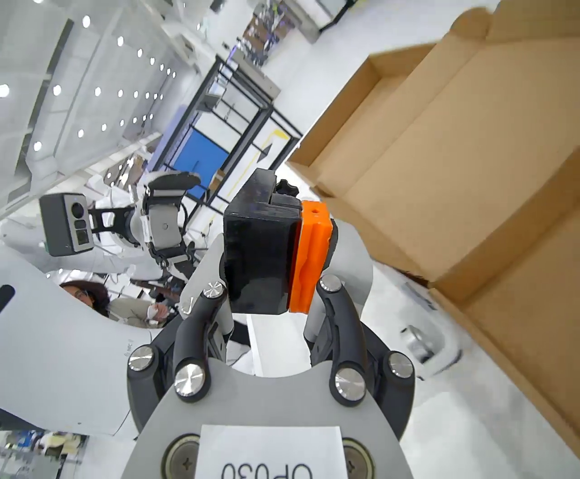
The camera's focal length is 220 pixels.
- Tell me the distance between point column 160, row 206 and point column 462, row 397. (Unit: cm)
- Around 38.6 cm, point to point.
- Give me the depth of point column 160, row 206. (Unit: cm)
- Point column 160, row 206 sits about 27.7 cm away.
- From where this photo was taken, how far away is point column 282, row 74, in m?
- About 4.350 m from the camera.
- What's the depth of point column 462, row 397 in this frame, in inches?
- Depth: 7.4 in.
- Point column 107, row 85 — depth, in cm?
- The camera is 415.7 cm from point column 107, row 85.
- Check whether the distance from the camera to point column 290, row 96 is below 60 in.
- no
